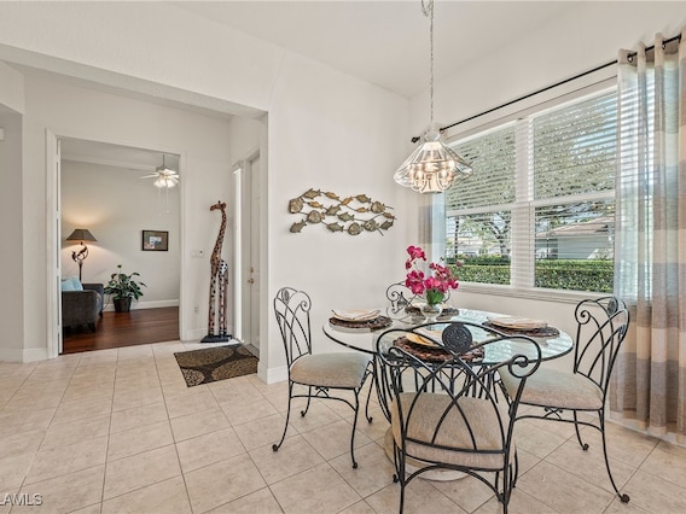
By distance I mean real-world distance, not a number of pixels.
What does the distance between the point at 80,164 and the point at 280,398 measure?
6.73 metres

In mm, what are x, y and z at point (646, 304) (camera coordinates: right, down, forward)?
(1952, 306, 2102)

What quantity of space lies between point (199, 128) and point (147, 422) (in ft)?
12.5

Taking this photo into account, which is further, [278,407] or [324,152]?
[324,152]

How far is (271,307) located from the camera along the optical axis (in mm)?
3080

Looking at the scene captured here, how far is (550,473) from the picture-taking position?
1.78 metres

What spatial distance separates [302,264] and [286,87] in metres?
1.71

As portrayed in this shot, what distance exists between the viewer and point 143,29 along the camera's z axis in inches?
96.8

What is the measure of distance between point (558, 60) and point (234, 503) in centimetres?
369

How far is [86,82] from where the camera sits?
3762mm

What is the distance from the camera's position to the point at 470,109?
3279mm

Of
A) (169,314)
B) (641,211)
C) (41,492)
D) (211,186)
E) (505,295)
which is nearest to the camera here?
(41,492)

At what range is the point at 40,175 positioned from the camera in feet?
12.1

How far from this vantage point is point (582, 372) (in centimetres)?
246

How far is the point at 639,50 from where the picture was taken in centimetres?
214

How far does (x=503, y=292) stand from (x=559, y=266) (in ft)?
1.69

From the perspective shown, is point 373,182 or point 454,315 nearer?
point 454,315

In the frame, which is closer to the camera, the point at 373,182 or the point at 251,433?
the point at 251,433

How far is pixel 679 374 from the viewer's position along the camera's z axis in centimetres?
197

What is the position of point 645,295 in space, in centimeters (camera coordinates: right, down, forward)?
(195, 24, 211)

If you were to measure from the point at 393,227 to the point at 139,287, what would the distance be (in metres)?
6.03

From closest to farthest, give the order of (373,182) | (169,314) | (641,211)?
(641,211), (373,182), (169,314)

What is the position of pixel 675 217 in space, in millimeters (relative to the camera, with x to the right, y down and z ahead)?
(2033, -241, 1998)
